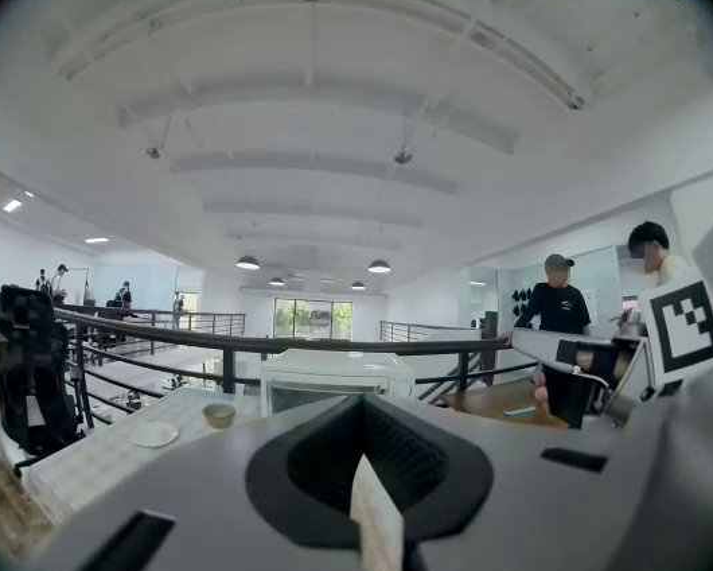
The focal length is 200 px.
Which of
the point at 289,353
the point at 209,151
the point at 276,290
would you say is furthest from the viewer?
the point at 276,290

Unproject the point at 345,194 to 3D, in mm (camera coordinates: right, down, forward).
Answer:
(-225, -1809, 3840)

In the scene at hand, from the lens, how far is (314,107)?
2.035 metres

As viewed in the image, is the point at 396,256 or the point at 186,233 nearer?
the point at 186,233

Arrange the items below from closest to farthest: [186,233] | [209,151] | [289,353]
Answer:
1. [289,353]
2. [209,151]
3. [186,233]

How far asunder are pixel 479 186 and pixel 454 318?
2451mm

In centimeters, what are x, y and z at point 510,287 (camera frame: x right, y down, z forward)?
(345.9, 2.5, 392.7)

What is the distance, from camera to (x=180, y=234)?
3.681 m

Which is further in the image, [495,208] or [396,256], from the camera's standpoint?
[396,256]

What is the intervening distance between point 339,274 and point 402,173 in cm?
411.5

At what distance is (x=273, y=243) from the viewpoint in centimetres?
530.0

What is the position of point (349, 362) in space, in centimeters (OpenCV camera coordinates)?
(-2.1, 22.5, 56.4)

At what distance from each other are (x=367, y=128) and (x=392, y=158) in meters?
0.670

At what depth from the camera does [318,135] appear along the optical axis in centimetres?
250.9

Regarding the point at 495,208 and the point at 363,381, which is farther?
the point at 495,208

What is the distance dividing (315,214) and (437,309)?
3.377 metres

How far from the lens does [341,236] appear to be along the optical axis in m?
5.215

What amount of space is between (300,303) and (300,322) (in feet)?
2.048

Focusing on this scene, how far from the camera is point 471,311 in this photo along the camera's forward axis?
3.702m

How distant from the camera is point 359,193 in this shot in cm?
377.6

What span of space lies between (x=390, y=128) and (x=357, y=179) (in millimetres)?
1190

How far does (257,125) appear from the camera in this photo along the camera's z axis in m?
2.236

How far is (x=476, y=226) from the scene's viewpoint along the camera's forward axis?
3.077 meters
